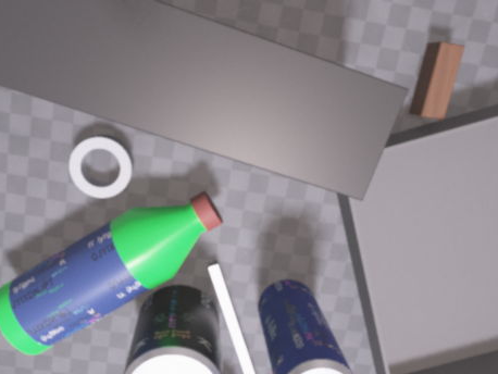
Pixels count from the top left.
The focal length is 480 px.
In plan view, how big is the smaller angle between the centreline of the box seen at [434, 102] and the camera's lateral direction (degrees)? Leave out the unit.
80
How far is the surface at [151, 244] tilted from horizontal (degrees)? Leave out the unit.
30
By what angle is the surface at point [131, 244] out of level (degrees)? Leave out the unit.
27
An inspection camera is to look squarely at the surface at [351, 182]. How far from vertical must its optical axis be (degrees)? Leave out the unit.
0
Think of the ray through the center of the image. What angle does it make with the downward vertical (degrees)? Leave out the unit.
14
